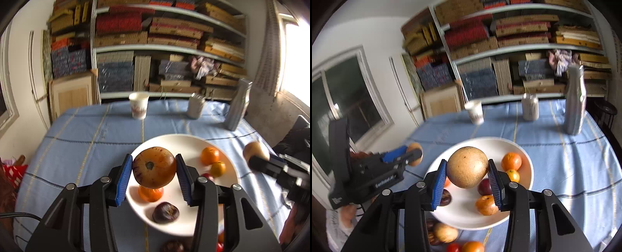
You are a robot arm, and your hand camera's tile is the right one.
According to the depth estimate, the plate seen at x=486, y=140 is 35 cm from the camera.
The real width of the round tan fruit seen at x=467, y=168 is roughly 4 cm.
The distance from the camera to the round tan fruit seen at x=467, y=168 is 11 cm.
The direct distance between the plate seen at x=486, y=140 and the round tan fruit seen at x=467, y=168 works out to 25 cm.
